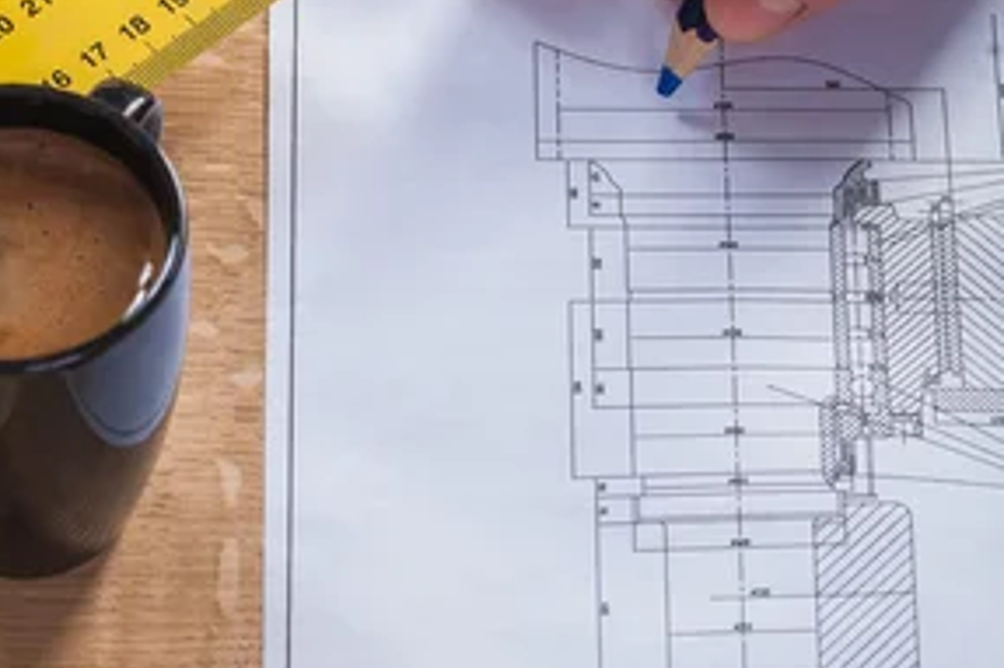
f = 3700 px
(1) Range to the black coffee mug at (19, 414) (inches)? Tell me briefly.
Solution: The depth of the black coffee mug at (19, 414) is 27 inches.
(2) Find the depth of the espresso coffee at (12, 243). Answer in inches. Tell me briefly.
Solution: The espresso coffee at (12, 243) has a depth from the camera of 28 inches.
